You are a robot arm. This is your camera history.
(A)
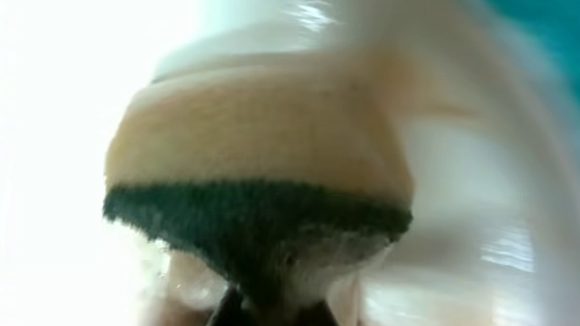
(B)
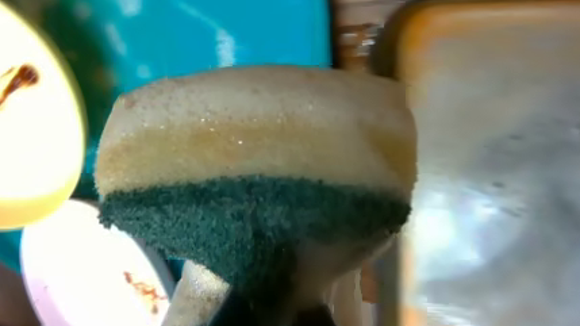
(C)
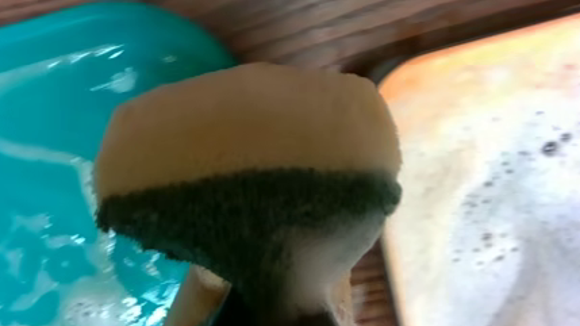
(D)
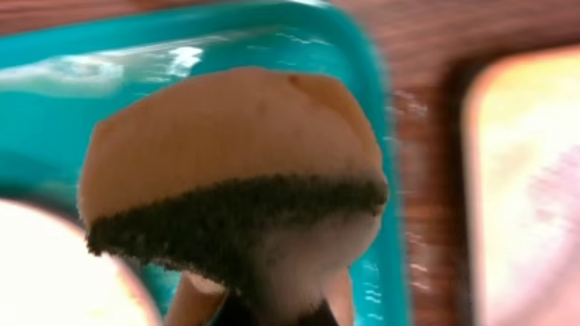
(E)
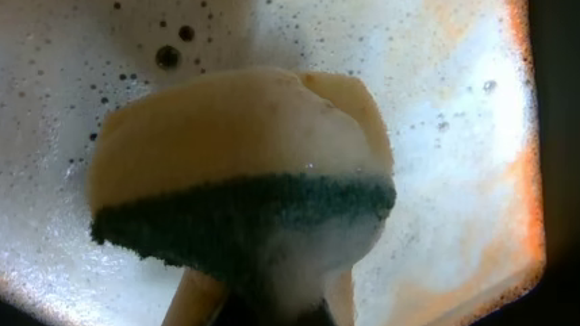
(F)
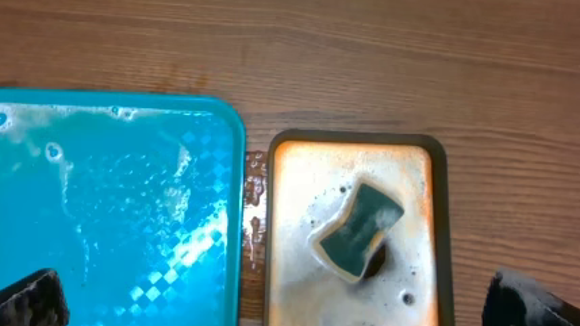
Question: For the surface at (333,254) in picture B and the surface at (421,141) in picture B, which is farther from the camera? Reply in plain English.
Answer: Looks like the surface at (421,141) in picture B.

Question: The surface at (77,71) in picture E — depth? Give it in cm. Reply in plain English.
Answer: I'd say 9.7 cm.

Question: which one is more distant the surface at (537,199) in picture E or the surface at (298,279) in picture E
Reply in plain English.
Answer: The surface at (537,199) in picture E is further.

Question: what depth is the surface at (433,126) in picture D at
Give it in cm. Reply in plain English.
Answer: It's roughly 23.0 cm from the lens.

